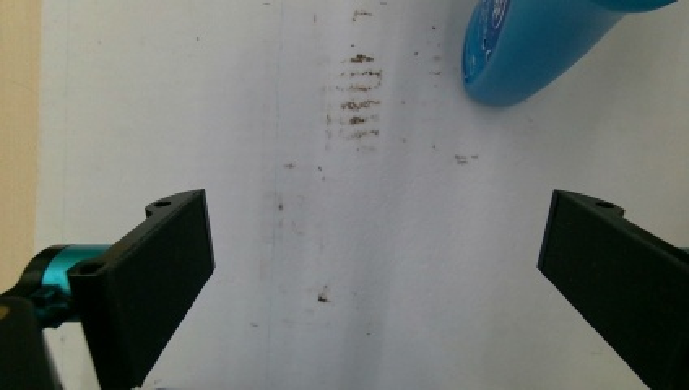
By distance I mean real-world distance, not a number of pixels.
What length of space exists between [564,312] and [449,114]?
0.532 feet

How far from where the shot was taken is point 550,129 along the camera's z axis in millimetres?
246

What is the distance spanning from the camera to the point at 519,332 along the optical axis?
25.0 cm

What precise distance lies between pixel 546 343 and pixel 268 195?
0.747 feet

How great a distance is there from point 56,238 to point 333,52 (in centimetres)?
27.2

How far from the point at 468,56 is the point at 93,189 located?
304mm

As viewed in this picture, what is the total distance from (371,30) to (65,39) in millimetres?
248

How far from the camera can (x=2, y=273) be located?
0.994ft

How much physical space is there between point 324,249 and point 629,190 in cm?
21.7

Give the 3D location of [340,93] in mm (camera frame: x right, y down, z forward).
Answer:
(-3, -75, 261)

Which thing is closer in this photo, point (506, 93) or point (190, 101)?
point (506, 93)

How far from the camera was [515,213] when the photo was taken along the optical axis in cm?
24.9

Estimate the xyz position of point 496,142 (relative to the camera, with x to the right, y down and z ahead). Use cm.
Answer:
(10.8, -3.8, 25.0)

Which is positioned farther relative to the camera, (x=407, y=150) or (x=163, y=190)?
(x=163, y=190)

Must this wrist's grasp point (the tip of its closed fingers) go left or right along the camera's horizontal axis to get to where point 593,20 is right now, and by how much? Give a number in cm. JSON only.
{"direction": "right", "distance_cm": 8.3}

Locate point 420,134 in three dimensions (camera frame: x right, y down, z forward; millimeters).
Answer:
(54, -44, 255)

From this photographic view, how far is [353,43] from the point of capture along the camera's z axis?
0.852 ft

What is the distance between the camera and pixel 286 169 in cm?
26.6

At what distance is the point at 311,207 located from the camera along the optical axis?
0.265 m

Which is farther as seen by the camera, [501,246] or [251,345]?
[251,345]

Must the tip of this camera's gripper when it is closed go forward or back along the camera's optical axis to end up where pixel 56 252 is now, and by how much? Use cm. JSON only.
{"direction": "back", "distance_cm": 3.7}

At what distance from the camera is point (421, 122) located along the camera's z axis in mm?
255

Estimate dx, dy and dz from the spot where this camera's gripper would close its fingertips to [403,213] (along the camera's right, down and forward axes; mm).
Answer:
(33, 6, 144)

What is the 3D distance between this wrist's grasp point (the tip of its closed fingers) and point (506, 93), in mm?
152

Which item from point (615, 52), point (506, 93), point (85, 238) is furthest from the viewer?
point (85, 238)

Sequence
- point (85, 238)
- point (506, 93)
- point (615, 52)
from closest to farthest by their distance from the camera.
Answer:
point (506, 93), point (615, 52), point (85, 238)

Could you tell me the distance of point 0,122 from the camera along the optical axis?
1.010 ft
